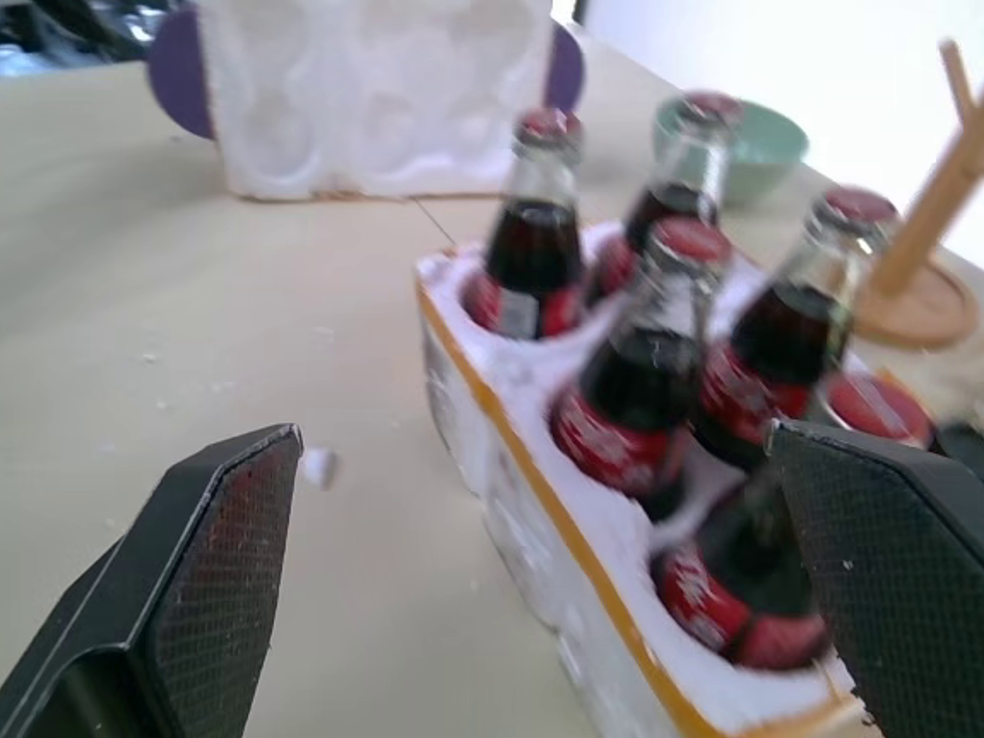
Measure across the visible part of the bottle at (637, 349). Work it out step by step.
Real size: about 9.7 cm
Opposite edges: (611, 485), (663, 221)
Apparent size = sqrt((663 - 611)^2 + (485 - 221)^2) = 269 px
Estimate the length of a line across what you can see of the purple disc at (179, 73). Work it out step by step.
Real size: about 4.1 cm
Opposite edges: (150, 78), (202, 71)
Apparent size = sqrt((202 - 150)^2 + (78 - 71)^2) = 52 px
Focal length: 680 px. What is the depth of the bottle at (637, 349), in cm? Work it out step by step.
Distance from the camera = focal length * real size / apparent size = 680 * 9.7 / 269 = 24.5 cm
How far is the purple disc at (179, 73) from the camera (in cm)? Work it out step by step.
Distance from the camera = focal length * real size / apparent size = 680 * 4.1 / 52 = 53.6 cm
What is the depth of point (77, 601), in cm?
6.0
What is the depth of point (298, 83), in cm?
49.0
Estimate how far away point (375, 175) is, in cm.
54.4
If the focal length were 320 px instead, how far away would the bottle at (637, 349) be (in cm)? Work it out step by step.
Distance from the camera = focal length * real size / apparent size = 320 * 9.7 / 269 = 11.5 cm
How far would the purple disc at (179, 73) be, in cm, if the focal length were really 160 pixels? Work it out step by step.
Distance from the camera = focal length * real size / apparent size = 160 * 4.1 / 52 = 12.6 cm
